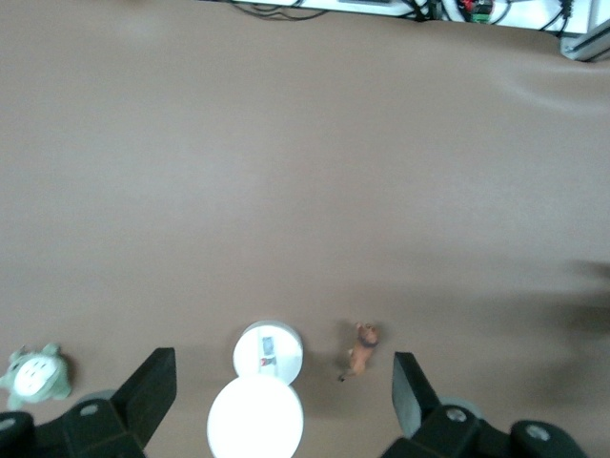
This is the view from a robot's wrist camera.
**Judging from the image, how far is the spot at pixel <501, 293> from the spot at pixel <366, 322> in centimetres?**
25.1cm

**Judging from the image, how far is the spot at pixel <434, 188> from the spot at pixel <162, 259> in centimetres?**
50.0cm

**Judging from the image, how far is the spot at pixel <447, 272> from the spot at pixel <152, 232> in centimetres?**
53.3cm

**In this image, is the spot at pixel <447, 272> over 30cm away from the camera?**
yes

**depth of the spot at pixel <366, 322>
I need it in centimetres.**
66.7cm

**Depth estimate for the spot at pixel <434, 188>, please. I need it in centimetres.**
65.4cm

